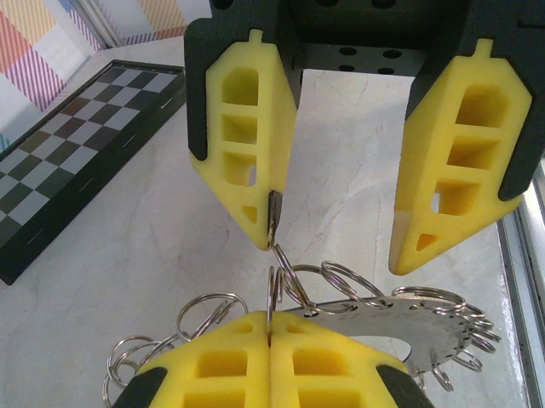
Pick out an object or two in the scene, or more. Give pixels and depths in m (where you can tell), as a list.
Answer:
- keyring (401,321)
- table (170,221): 0.367 m

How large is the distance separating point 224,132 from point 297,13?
0.048 m

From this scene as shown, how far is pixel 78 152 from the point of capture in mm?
428

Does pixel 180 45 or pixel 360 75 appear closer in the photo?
pixel 360 75

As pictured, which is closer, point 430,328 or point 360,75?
point 430,328

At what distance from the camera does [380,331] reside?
0.114 metres

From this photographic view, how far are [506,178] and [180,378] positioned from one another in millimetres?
89

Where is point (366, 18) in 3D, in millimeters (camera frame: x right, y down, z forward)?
(31, -59, 105)

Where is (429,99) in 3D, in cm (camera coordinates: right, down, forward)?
(4.6, -3.0, 9.3)

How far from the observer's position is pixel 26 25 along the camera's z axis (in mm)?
621

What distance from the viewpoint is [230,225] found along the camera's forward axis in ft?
1.120

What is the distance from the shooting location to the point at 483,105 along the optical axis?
0.086 metres

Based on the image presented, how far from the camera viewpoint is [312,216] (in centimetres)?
32.1

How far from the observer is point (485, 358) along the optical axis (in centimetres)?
21.7

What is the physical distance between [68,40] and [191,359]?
844 millimetres

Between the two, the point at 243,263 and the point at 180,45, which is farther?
the point at 180,45

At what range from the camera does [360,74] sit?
0.433m

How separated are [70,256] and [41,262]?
40 millimetres
